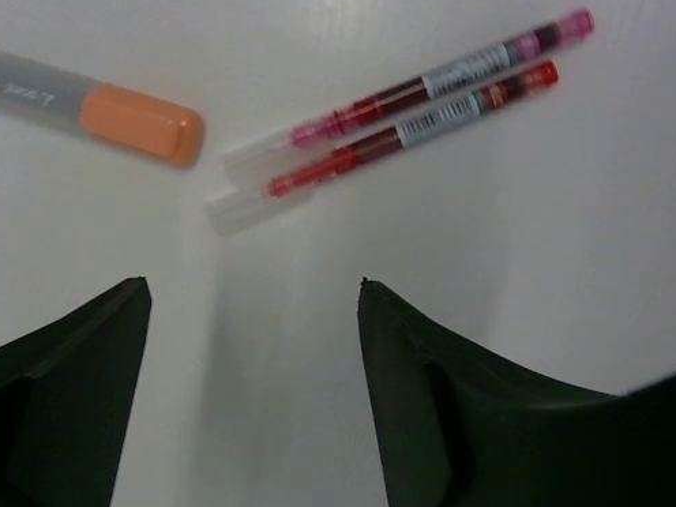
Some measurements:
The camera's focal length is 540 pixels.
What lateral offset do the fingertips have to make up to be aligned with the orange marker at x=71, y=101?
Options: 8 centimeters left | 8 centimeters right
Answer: 8 centimeters left
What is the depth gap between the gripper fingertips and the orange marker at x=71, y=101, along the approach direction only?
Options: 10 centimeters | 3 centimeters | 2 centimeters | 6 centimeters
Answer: 10 centimeters
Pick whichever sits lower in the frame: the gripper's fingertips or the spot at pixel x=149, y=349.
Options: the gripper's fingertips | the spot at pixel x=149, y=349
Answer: the spot at pixel x=149, y=349
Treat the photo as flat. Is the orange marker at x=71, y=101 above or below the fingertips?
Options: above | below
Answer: above
